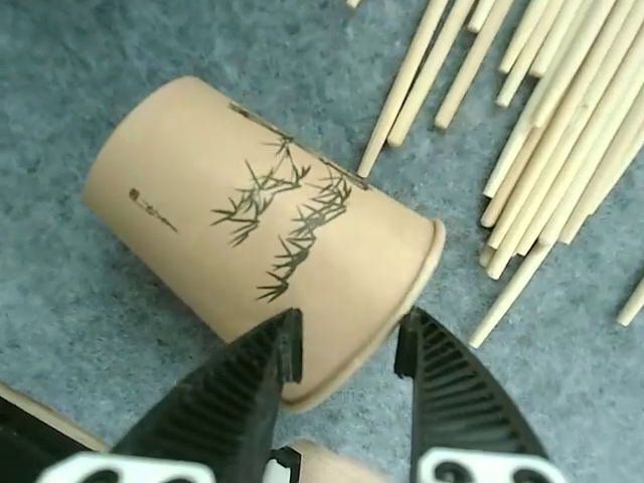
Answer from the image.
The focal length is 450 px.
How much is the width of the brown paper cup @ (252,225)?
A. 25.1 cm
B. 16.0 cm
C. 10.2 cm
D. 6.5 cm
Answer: D
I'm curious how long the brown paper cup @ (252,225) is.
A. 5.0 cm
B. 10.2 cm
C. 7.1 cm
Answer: B
